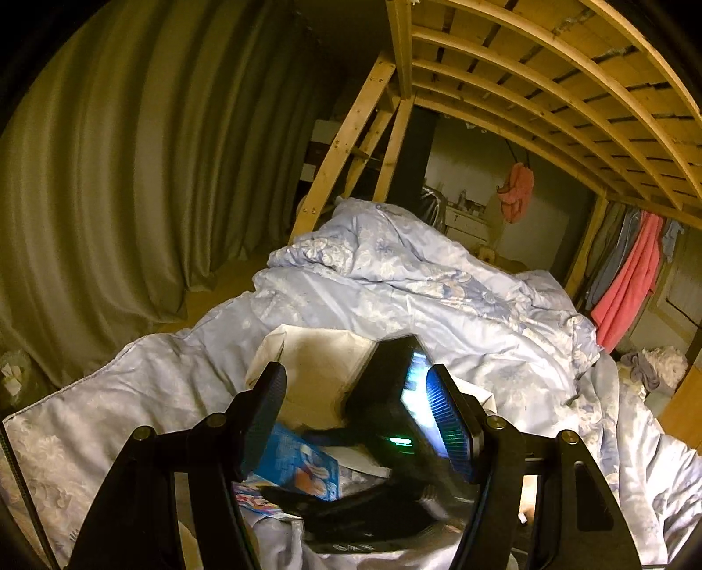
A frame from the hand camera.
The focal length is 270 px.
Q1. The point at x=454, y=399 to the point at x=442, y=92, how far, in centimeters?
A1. 108.3

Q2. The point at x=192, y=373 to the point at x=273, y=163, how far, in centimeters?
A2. 173.2

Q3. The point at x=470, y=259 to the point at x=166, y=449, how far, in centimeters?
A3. 74.7

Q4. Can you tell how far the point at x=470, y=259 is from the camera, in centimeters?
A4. 69.0

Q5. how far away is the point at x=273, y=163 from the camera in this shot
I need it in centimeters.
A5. 161.6

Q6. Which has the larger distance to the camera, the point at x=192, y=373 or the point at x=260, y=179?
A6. point at x=260, y=179

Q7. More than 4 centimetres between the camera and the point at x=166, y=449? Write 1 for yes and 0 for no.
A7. 1

